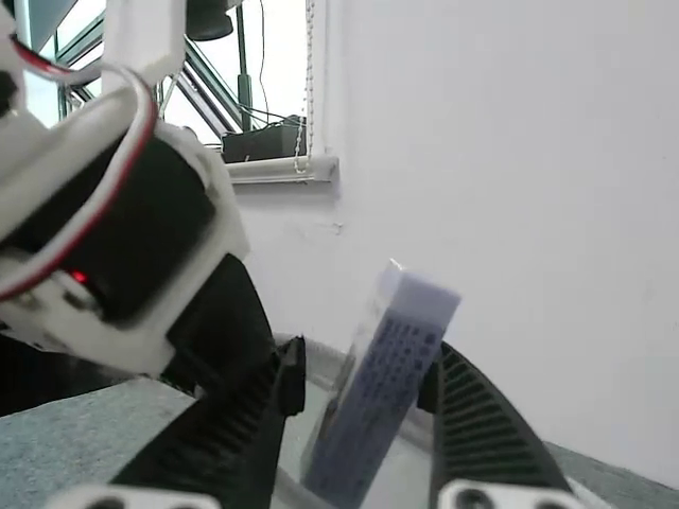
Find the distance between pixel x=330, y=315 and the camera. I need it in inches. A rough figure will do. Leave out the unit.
25
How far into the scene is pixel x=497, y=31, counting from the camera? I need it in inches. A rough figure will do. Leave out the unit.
17
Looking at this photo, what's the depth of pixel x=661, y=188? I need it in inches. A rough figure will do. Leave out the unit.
14
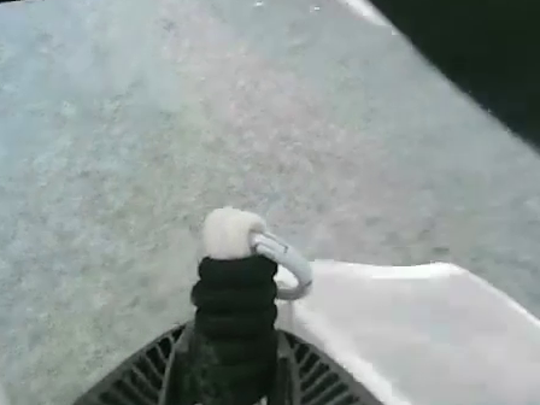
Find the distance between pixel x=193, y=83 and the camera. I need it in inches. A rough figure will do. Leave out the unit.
19
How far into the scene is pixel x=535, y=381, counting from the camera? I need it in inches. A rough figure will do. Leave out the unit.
10
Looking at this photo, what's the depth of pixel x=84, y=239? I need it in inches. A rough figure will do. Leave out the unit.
13
